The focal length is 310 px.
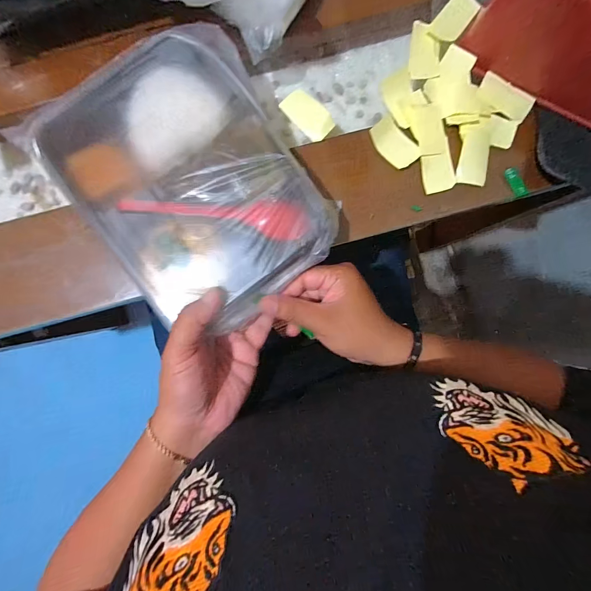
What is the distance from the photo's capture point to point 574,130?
0.304m

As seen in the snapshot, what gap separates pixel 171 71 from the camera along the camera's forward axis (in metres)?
0.269

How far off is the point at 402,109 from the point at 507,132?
108mm

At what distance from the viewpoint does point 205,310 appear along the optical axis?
0.239 metres

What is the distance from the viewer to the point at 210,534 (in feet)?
0.533

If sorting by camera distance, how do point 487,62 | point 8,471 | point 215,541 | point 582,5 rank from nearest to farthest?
point 215,541 → point 582,5 → point 487,62 → point 8,471

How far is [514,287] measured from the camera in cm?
83.2

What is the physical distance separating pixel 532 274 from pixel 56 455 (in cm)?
201.8

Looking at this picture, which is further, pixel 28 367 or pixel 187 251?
pixel 28 367

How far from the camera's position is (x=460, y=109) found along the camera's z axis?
304 millimetres

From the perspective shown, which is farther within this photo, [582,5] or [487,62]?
[487,62]

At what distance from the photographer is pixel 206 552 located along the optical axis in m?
0.156

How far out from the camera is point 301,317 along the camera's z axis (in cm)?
27.0

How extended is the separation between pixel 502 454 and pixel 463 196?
23.8 cm

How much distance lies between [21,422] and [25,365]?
258 millimetres

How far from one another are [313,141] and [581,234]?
0.636 m

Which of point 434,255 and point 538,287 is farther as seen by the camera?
point 434,255

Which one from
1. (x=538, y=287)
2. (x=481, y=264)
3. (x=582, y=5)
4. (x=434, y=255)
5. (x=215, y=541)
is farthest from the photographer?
(x=434, y=255)

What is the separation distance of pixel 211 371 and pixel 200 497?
97 millimetres

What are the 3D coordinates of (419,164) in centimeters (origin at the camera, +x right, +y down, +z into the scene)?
(12.4, -13.1, 31.0)

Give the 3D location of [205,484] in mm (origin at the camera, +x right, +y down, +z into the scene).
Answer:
(-54, 113, 185)

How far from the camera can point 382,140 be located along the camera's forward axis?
30.9 centimetres

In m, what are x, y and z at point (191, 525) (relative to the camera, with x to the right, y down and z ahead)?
(-0.056, 0.125, 0.169)
